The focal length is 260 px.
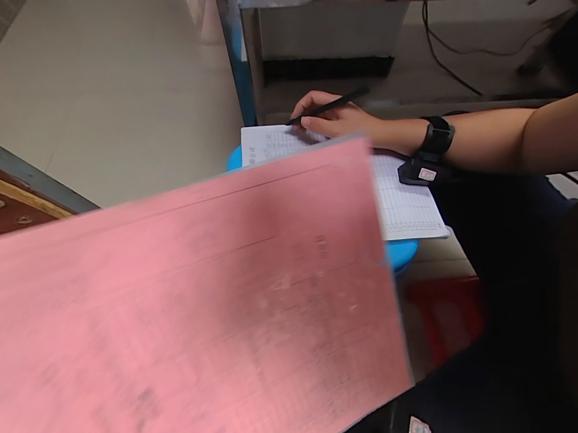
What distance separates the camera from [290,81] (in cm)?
120.9

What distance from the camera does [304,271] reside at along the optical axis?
0.176m

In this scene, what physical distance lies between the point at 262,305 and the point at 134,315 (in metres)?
0.077

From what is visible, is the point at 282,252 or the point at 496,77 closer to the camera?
the point at 282,252

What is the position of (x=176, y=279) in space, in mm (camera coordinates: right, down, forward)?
(-69, 39, 157)

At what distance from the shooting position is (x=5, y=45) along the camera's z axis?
1346 millimetres

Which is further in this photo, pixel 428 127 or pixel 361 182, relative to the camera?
pixel 428 127

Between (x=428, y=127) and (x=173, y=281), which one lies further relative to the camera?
(x=428, y=127)

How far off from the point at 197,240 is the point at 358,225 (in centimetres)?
10.6

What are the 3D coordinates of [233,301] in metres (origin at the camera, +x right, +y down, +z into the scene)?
(-0.037, 0.056, 0.169)

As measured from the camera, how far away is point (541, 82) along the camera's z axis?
3.768 ft

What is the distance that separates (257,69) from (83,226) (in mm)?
1103

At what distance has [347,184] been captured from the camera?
0.168 m

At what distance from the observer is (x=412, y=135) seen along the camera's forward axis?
37.6 centimetres

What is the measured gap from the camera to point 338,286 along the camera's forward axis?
184 millimetres

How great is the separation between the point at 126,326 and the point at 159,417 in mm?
63

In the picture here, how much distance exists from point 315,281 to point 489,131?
345 millimetres

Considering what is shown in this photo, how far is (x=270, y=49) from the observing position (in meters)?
1.065

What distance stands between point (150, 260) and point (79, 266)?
36 millimetres

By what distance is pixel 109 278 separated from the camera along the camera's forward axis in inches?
5.80

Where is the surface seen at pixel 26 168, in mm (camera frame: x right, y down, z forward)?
(-231, -42, 227)

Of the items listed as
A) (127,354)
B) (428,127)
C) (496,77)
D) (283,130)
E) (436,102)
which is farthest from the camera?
(496,77)

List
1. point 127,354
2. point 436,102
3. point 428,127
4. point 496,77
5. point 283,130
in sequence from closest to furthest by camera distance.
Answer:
1. point 127,354
2. point 428,127
3. point 283,130
4. point 436,102
5. point 496,77
